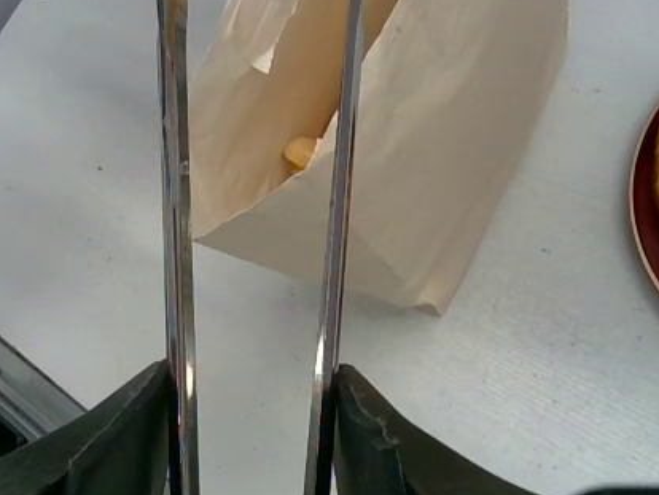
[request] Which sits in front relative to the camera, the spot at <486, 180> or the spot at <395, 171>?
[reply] Closer: the spot at <395, 171>
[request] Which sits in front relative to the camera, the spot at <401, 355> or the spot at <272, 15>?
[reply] Closer: the spot at <272, 15>
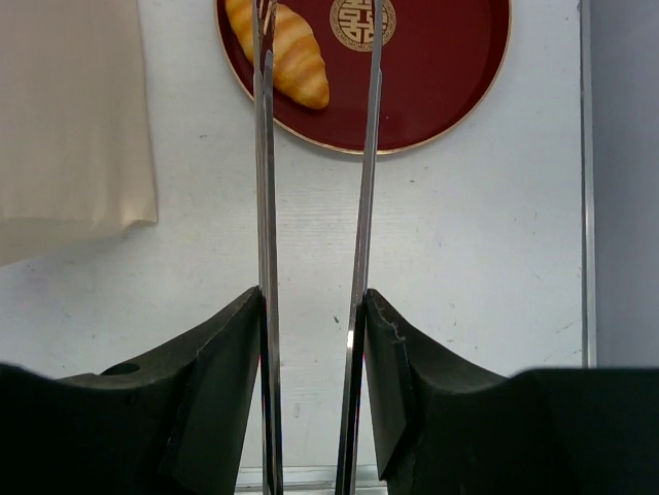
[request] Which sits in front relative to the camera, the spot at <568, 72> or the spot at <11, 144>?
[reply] Closer: the spot at <11, 144>
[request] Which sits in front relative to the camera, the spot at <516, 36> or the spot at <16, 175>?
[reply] Closer: the spot at <16, 175>
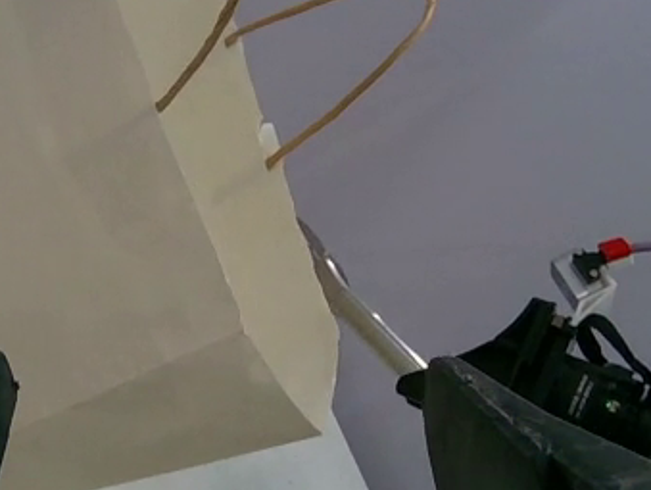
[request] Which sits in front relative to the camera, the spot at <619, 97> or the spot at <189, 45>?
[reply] Closer: the spot at <189, 45>
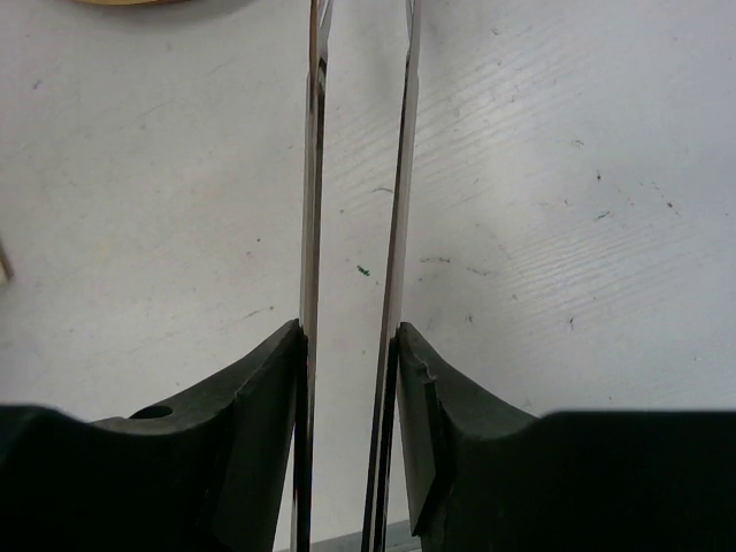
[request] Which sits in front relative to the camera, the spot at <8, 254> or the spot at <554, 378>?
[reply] Closer: the spot at <554, 378>
